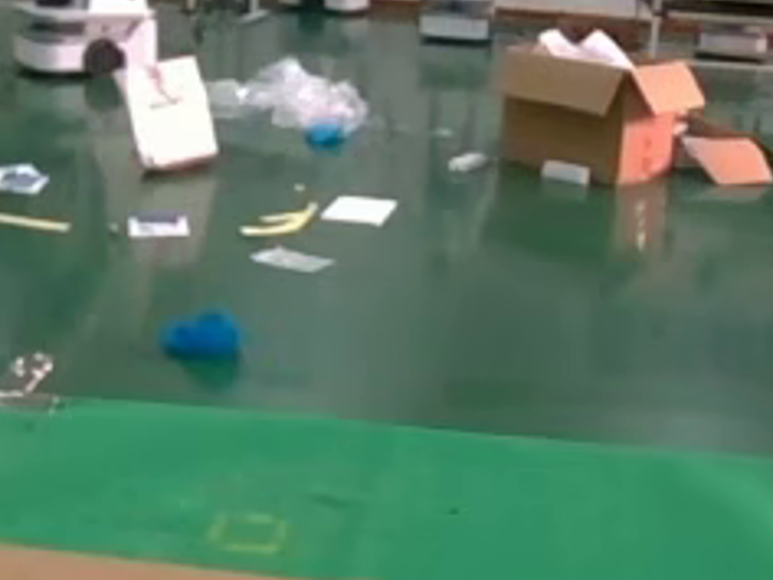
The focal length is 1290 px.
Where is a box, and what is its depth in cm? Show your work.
Position in the image: (587, 116)
Edge pixels: (506, 108), (675, 127)
Size in pixels = √((675 − 506)² + (127 − 108)²) = 170 px
True size ≈ 58.6 cm
Distance from the camera = focal length × true size / size in pixels = 1290 × 58.6 / 170 = 444.7 cm
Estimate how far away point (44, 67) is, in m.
5.123
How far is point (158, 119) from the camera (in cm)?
401.1
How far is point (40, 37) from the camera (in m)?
5.153
